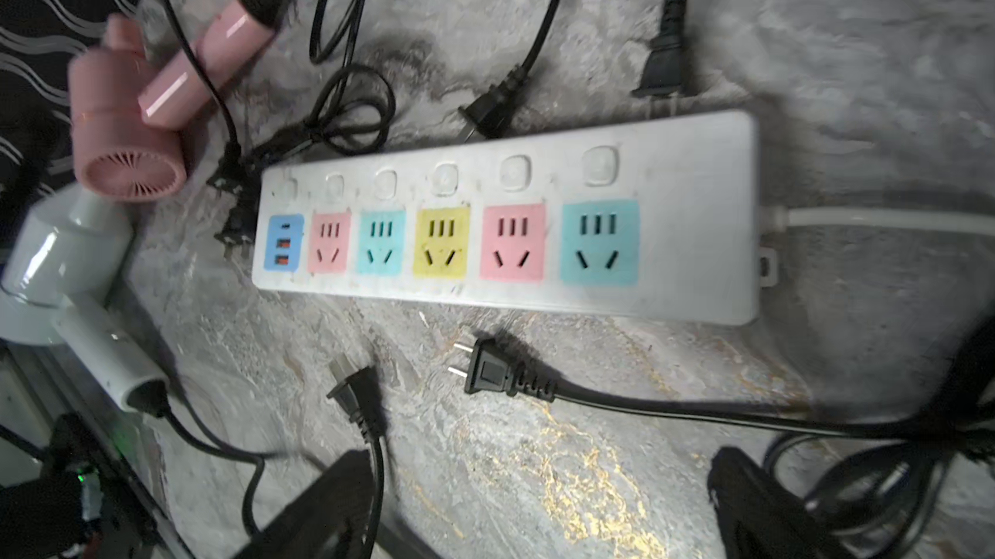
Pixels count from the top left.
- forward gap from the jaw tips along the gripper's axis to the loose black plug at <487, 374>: 0.091 meters.
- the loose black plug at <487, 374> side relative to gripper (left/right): Left.
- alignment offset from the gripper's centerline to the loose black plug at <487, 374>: Left: 0.031 meters; down: 0.056 meters.
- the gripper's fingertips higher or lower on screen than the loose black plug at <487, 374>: Lower.
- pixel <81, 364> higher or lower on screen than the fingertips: Higher.
